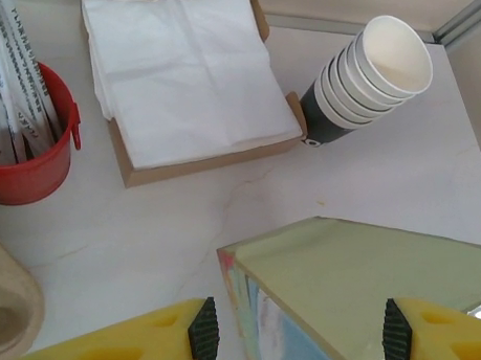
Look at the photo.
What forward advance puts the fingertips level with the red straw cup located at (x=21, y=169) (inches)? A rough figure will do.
8in.

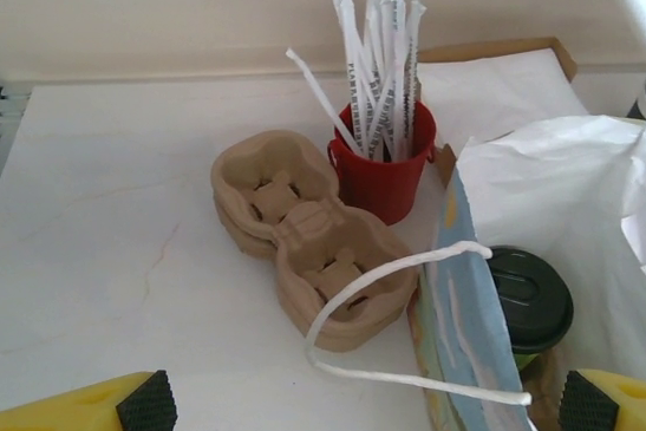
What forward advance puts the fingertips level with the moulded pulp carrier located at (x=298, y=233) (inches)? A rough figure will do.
11in.

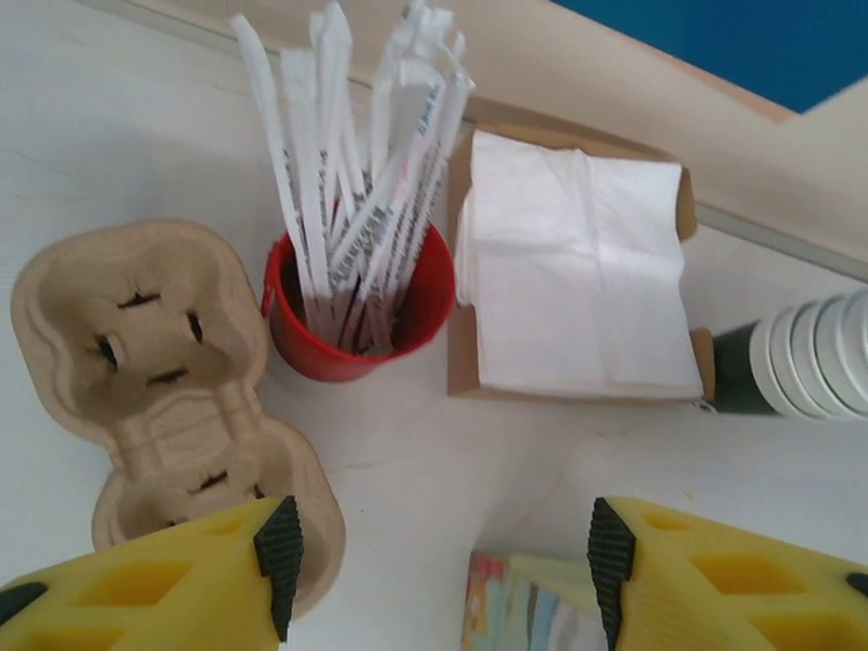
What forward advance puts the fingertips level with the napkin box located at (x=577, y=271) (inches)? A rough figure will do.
13in.

